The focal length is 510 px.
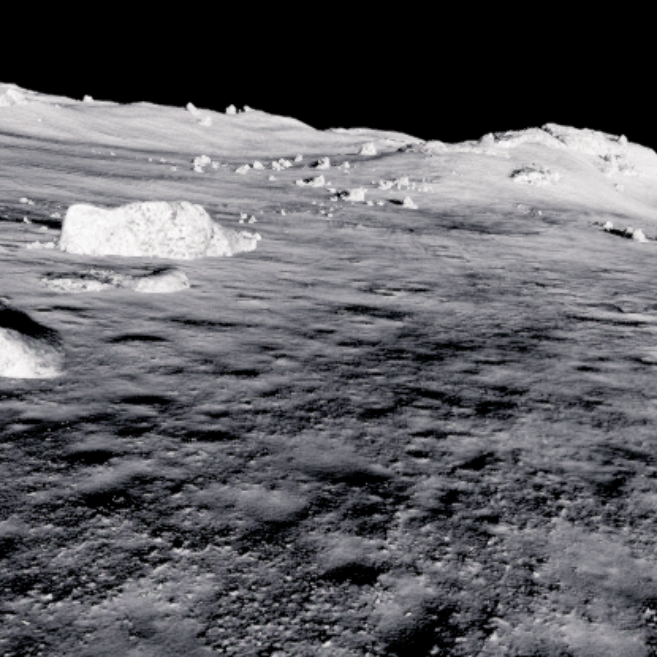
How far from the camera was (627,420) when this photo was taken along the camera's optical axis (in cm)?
1163

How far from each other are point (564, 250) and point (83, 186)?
35477mm

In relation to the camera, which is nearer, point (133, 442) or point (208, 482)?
point (208, 482)

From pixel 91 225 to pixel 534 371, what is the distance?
15.5 metres

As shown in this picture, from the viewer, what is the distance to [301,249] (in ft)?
88.2

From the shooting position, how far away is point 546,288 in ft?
81.0

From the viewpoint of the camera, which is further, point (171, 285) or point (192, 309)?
point (171, 285)

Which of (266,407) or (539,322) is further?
(539,322)

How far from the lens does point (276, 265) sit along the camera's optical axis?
880 inches

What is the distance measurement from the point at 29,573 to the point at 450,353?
1143 centimetres

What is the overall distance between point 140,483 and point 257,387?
12.4ft

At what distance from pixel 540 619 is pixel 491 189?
268 ft

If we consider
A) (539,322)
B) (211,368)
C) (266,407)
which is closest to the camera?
(266,407)

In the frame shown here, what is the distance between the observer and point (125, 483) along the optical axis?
6.78m

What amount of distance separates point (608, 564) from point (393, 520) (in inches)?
112

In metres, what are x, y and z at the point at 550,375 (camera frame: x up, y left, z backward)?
(-1.29, -5.99, -13.75)

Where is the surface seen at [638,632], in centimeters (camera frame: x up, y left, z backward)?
(-338, -344, -562)

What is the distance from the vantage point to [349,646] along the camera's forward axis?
192 inches

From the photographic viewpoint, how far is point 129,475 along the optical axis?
695cm

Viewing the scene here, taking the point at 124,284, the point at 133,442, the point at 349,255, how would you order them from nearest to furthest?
the point at 133,442
the point at 124,284
the point at 349,255

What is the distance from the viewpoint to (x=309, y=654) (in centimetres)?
472

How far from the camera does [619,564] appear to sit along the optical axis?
670 cm

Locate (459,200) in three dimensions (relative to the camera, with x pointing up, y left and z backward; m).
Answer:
(16.59, -17.02, -66.13)
